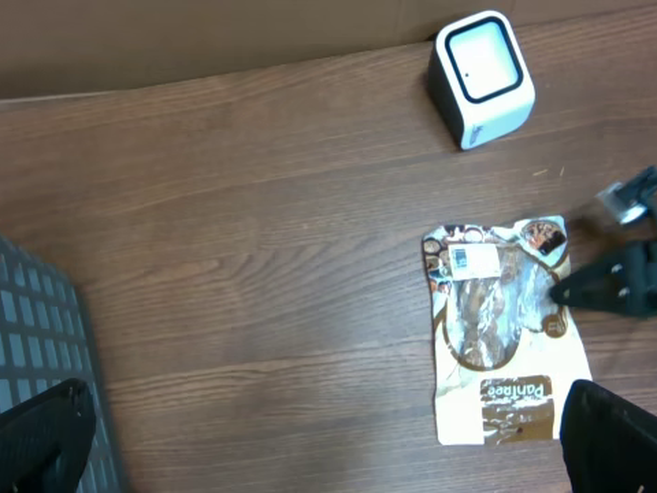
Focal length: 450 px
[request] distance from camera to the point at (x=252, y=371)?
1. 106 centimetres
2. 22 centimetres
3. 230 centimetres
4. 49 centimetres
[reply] 4.
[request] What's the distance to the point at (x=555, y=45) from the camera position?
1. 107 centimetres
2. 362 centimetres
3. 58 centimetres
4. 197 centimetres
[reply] 3.
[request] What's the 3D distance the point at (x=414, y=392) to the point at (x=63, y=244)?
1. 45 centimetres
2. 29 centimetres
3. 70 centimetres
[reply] 1.
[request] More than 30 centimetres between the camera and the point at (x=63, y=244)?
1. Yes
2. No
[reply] 1.
